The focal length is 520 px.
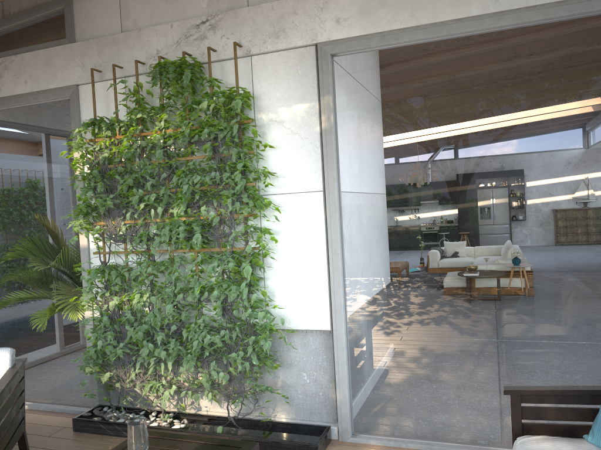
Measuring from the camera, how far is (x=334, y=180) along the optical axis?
3418 mm

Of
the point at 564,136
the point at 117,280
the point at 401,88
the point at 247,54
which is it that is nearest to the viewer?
the point at 564,136

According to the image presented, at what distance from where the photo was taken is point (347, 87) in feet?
11.2

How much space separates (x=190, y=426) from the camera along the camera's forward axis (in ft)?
12.2

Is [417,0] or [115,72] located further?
[115,72]

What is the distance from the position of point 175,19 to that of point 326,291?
7.39ft

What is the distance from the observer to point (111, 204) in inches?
148

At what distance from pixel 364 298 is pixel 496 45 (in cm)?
175

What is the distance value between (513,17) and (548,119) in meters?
0.63

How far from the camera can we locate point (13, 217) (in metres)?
4.45

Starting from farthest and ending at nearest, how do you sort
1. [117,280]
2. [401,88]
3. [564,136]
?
[117,280] > [401,88] > [564,136]

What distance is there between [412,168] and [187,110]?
1.60 m

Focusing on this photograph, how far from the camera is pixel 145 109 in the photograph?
3672mm

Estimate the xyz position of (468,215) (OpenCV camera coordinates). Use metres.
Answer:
(1.03, -0.06, 3.18)

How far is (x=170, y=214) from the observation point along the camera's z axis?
3.73 metres

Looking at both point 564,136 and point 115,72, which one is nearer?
point 564,136

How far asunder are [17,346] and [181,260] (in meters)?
1.96

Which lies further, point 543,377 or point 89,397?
point 89,397

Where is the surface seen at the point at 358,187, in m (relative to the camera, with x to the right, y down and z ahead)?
(0.38, -0.25, 3.41)

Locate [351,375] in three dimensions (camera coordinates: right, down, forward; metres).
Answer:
(0.34, 1.01, 3.48)

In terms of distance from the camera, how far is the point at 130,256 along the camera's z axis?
4026 millimetres

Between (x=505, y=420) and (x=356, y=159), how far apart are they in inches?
73.2

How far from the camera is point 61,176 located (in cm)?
425
